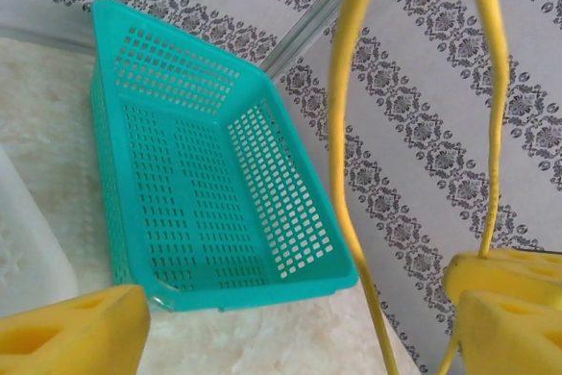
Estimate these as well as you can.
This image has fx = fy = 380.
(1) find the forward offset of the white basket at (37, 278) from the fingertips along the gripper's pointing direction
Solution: Looks like 8.6 centimetres.
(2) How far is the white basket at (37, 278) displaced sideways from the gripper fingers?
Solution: 14.4 centimetres to the left.
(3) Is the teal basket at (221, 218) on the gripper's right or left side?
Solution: Should be left.
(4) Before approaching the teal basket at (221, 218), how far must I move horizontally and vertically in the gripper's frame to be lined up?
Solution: You'd move 10.0 centimetres to the left and 19.1 centimetres down.
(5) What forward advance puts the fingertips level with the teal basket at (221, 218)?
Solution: 32.5 centimetres along the approach axis.
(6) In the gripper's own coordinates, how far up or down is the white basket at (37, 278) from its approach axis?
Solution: Move the gripper 7.1 centimetres down.
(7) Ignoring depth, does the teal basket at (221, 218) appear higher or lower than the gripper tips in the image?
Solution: In the image, the teal basket at (221, 218) appears higher than the gripper tips.
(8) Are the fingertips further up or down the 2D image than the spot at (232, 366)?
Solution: The fingertips are further up in the 2D image.
